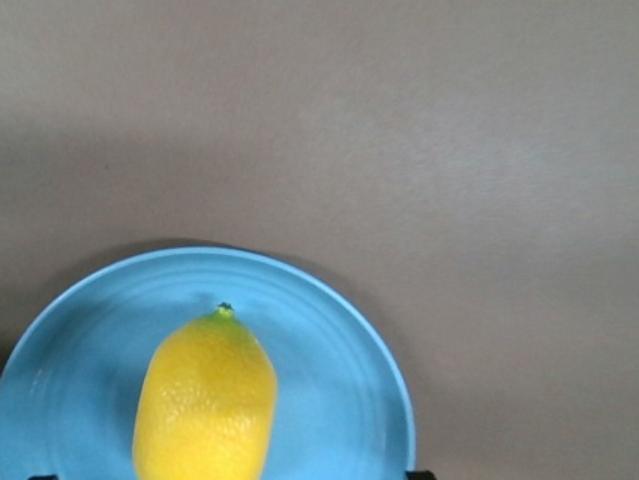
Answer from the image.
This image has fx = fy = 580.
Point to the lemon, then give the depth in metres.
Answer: x=206, y=410, 0.220 m
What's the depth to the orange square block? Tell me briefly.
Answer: I can't spot any orange square block.
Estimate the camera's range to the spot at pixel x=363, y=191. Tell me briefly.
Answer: 0.278 m or so.
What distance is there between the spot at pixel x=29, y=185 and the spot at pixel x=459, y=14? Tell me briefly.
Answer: Close to 0.212 m.
